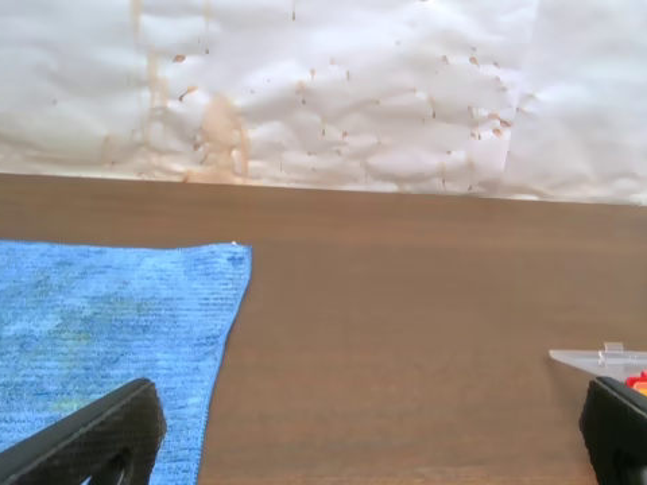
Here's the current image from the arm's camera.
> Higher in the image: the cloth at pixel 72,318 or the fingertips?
In the image, the cloth at pixel 72,318 appears higher than the fingertips.
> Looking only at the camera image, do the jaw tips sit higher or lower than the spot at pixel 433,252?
In the camera image, the jaw tips appear lower than the spot at pixel 433,252.
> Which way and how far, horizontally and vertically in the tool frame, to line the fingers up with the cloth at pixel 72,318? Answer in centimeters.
In the gripper's own frame, pointing the fingers straight at the cloth at pixel 72,318 calls for a shift of 24.6 centimeters left and 13.4 centimeters down.
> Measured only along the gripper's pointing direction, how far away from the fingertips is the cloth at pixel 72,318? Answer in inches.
Approx. 7.8 inches.
